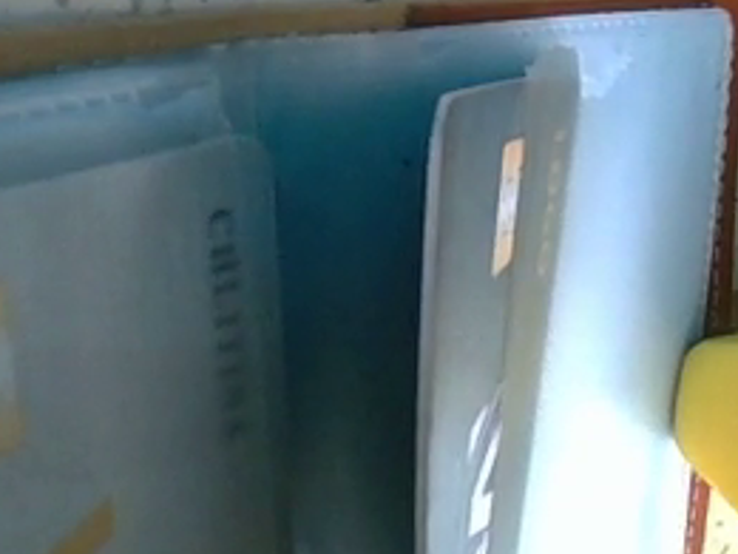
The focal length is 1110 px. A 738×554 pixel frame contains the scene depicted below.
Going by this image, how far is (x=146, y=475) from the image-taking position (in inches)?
3.56

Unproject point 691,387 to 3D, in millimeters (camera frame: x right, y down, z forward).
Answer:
(42, 14, 141)

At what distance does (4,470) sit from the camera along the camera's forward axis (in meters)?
0.081

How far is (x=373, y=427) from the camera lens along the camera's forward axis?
108 millimetres

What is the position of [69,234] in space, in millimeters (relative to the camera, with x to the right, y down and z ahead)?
(-22, -3, 81)

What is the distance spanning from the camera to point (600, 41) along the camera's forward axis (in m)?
0.119

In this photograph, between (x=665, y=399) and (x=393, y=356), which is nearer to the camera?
(x=393, y=356)

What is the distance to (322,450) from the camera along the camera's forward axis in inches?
4.11

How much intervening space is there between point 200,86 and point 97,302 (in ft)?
0.061

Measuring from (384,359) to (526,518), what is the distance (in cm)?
3.4

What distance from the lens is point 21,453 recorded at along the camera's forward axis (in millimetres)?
82

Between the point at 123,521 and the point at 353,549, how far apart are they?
0.028m

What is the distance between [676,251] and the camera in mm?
137

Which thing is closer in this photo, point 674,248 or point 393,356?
point 393,356

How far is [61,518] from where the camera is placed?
0.280 feet

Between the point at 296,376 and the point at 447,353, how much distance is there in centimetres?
1.5

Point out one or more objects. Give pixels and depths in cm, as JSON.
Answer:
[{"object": "pale grey credit card", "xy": [483, 336], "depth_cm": 10.4}]
